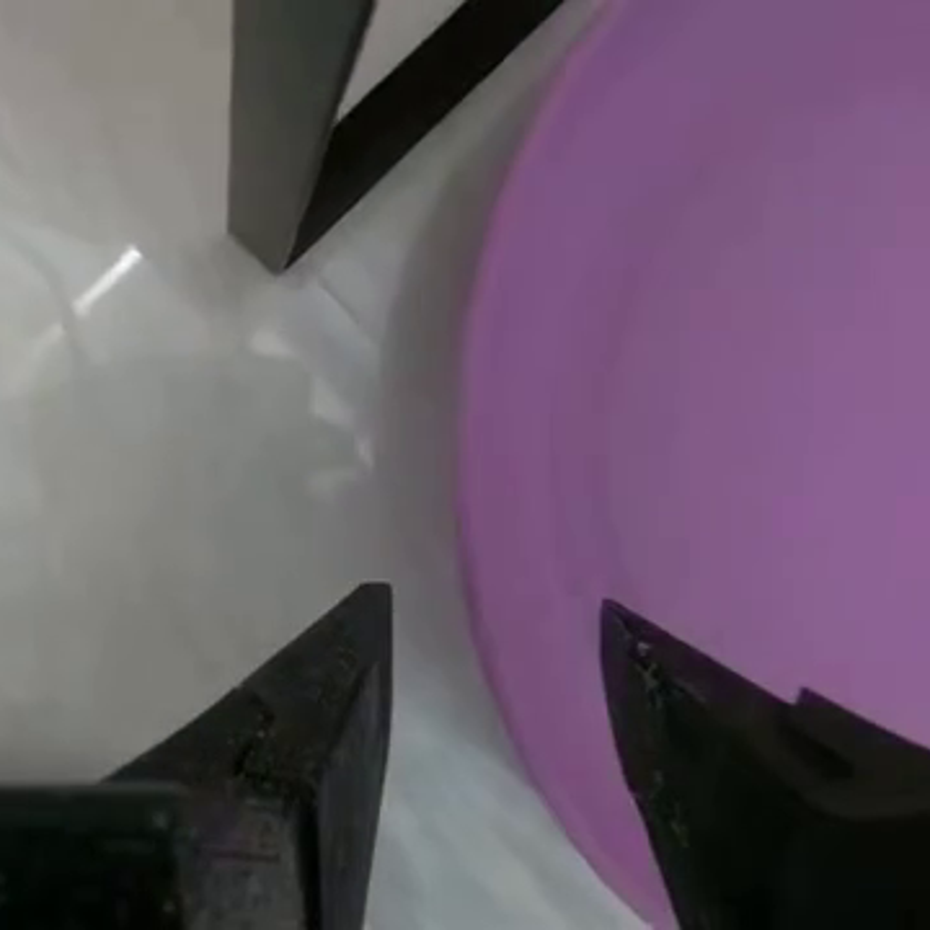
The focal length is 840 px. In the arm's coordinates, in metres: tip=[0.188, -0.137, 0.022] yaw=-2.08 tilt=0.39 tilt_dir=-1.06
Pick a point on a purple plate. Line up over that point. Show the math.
Purple plate: pixel (846, 375)
Where the gripper would land: (413, 565)
Error right in the picture ≈ 0.088 m
Error up in the picture ≈ 0.035 m
Picture right, in the arm's axes = (cos(yaw), sin(yaw)) = (cos(-2.08), sin(-2.08)) = (-0.487, -0.873)
Picture up, in the arm's axes = (-sin(yaw), cos(yaw)) = (0.873, -0.487)
Move = error right × picture right + error up × picture up = 0.088 × (-0.487, -0.873) + 0.035 × (0.873, -0.487) = (-0.012, -0.094) m
Goal = tip + move = (0.188, -0.137) + (-0.012, -0.094) = (0.176, -0.231) m
Distance to move = √((-0.012)² + (-0.094)²) = 0.095 m
Lined up before moving (within 0.02 m)? 0.095 ≥ 0.02, so no
